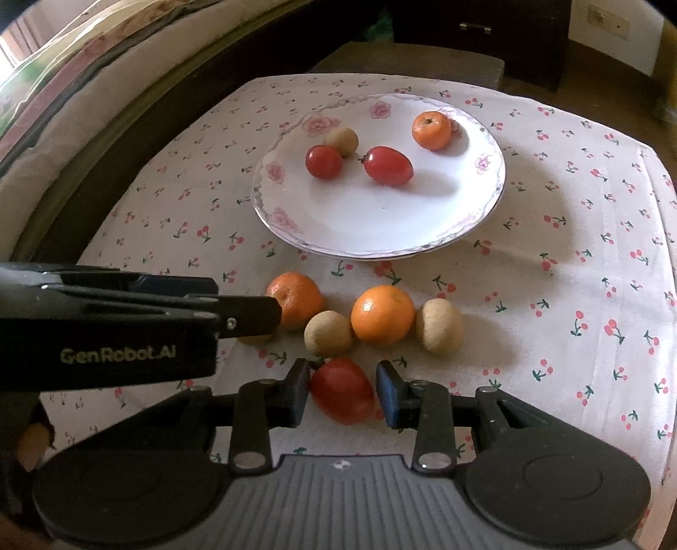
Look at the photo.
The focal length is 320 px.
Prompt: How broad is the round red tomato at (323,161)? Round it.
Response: 3 cm

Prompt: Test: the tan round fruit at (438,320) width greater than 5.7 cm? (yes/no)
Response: No

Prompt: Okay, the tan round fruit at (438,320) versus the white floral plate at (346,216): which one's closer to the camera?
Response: The tan round fruit

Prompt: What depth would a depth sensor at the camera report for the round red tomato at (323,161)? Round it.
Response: 23 cm

